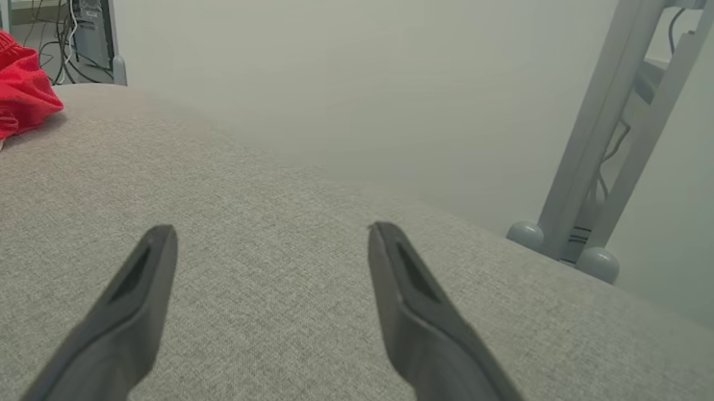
Not the pixel distance, the real one: how far is the spot at pixel <44, 388> from the spot at pixel <302, 92>, in centimeters? Just the number. 68.5
Is the spot at pixel <123, 192> farther from the camera than the spot at pixel <44, 388>? Return a boolean. true
Where along the depth axis is the spot at pixel <546, 342>, counting from the camera, in centimeters? Just the number. 22.2
What's the spatial distance between the spot at pixel <123, 192> and the spot at pixel <546, 342>, in centimeters? Just the number. 23.9
how far away is the spot at pixel <302, 92> from the camera in this shot
Measure in centimeters. Just the number. 71.6
Of the two, the spot at pixel <27, 157> and the spot at pixel <676, 333>, which one is farther back? spot at pixel <27, 157>
Checking: how far is the spot at pixel <676, 333> from the spot at pixel <336, 393>, in centimeters? Just the number. 17.9
